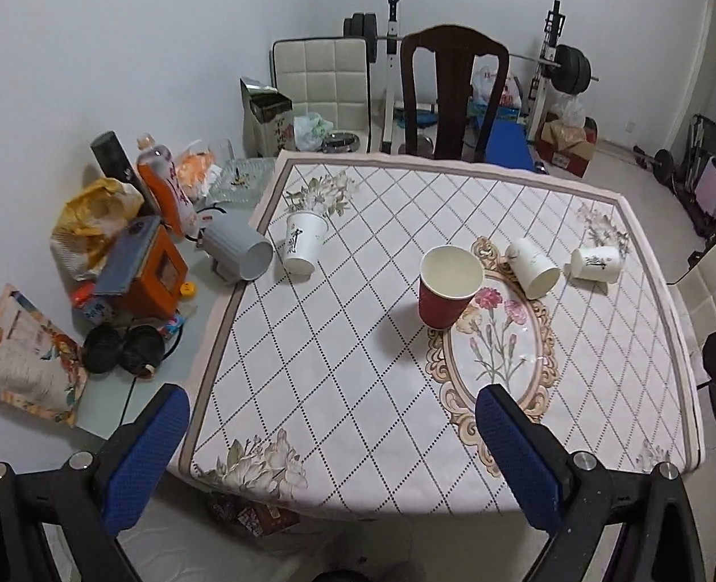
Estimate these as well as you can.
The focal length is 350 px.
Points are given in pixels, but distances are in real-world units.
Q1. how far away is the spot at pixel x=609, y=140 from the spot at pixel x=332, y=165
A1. 108 in

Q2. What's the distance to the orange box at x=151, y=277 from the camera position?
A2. 18 in

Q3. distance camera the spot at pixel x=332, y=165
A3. 30 in

